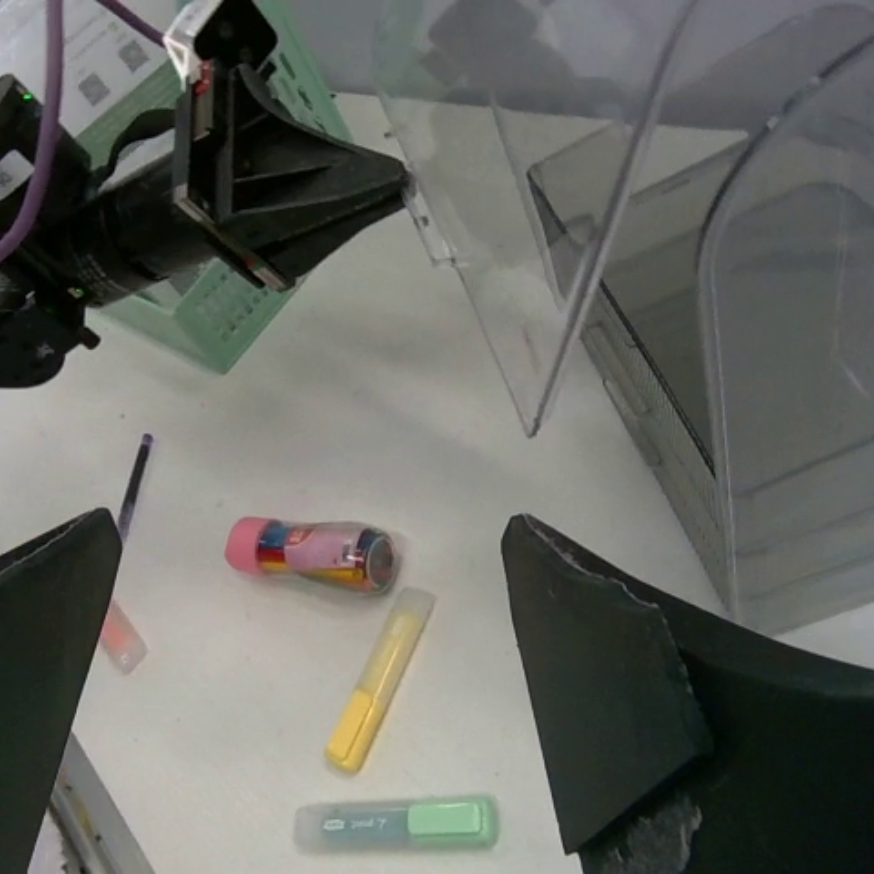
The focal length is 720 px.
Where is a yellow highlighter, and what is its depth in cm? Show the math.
Position in the image: (350, 741)
Endpoints: (339, 766), (418, 590)
Span in the image = √((418 - 339)² + (766 - 590)²) = 193 px
Real span ≈ 11.9 cm
Depth = focal length · real span / span in the image = 720 · 11.9 / 193 = 44.4 cm
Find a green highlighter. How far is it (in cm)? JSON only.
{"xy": [423, 823], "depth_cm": 38.4}
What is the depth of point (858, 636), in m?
0.36
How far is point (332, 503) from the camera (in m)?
0.55
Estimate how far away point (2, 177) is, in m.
0.33
